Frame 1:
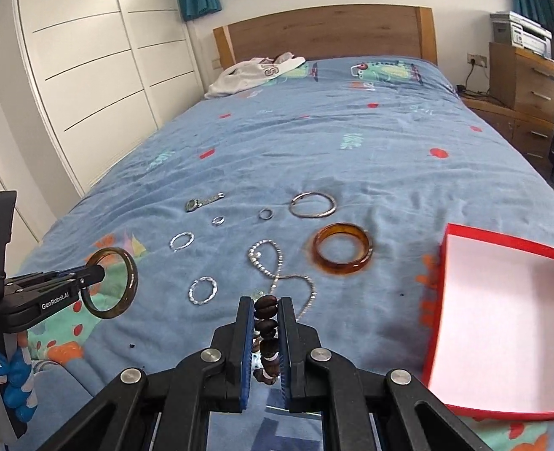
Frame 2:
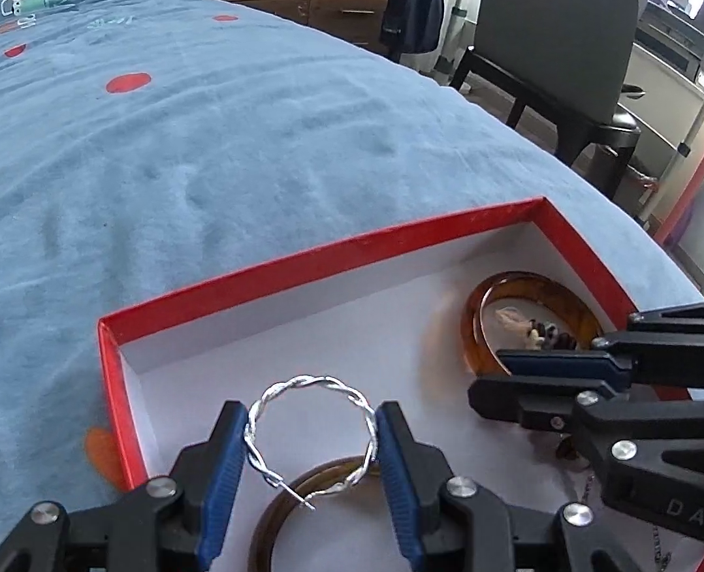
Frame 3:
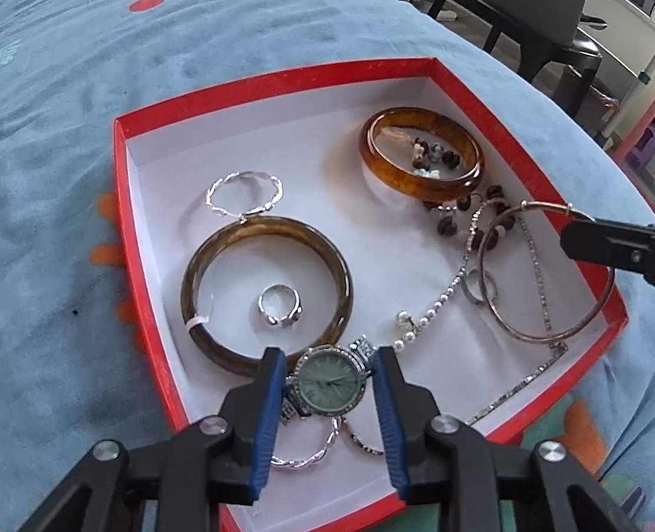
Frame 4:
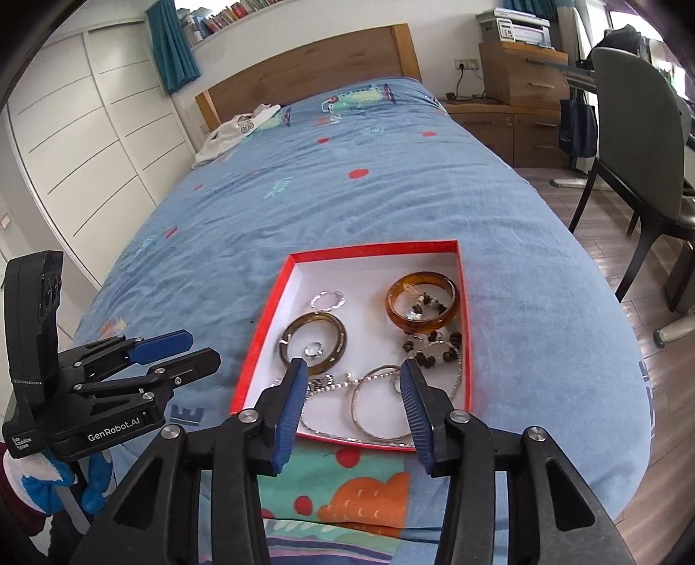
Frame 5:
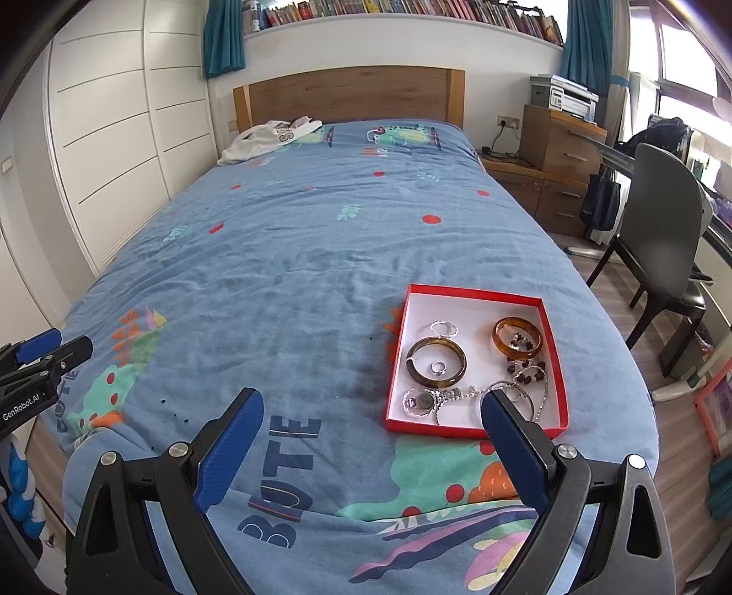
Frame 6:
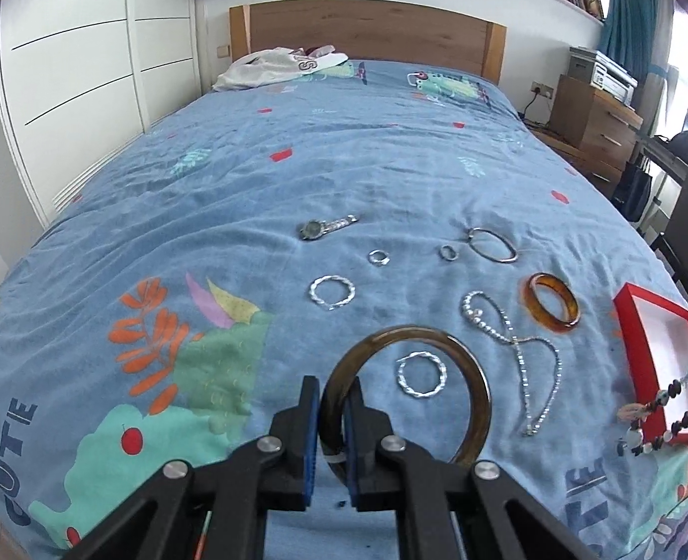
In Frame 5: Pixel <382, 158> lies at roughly 106.6 centimeters from the camera.
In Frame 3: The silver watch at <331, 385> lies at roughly 11.1 centimeters from the camera.
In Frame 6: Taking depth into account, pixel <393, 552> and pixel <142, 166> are 72.4 centimeters apart.
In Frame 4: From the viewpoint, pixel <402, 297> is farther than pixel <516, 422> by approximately 11.3 centimeters.
